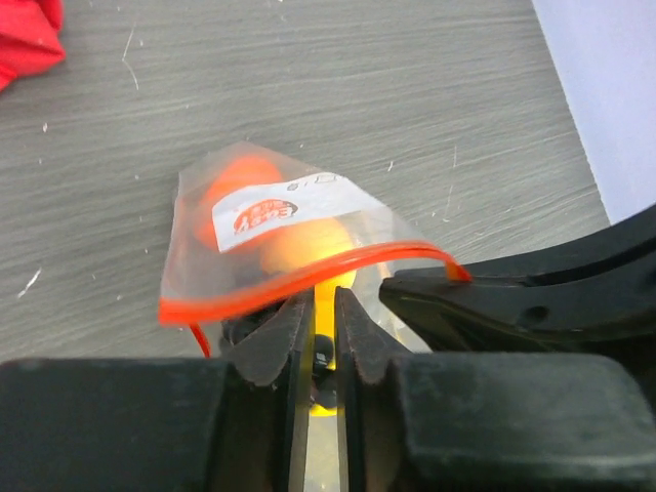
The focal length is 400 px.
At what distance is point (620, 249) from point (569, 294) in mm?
16

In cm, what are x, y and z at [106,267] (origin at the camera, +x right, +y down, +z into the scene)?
(-17.7, 1.5, 31.9)

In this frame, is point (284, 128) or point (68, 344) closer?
point (68, 344)

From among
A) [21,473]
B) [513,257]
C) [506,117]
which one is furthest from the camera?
[506,117]

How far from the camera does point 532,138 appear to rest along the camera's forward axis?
53.4cm

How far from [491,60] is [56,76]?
49.4 cm

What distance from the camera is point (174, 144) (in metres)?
0.354

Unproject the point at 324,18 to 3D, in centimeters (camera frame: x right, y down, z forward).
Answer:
(-0.4, -24.9, 43.4)

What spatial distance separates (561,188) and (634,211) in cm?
14.5

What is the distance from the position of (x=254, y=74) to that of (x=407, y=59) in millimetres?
190

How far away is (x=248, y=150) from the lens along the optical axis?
1.239 ft

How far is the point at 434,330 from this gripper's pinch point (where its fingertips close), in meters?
0.046

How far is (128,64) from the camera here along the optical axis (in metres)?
0.349

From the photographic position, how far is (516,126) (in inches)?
20.66

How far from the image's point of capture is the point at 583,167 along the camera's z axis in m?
0.566

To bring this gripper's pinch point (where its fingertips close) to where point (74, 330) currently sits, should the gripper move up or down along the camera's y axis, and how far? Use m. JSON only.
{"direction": "down", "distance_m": 0.046}

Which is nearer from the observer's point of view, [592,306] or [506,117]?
[592,306]

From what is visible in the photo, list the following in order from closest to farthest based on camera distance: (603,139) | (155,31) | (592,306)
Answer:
(592,306) < (155,31) < (603,139)

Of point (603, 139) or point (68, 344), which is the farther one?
point (603, 139)

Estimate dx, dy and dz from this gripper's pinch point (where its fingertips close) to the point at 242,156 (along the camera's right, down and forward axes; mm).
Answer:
(-77, -101, 220)

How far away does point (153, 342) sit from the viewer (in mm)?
323

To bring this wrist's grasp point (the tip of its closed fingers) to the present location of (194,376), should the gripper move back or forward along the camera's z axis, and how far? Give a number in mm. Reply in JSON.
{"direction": "back", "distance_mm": 109}

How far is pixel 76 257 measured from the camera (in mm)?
312

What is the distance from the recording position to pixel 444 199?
459mm

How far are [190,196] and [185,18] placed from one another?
0.583 ft

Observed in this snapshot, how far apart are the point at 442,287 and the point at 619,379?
0.113m

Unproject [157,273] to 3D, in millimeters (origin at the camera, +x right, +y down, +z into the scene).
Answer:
(-142, 21, 332)
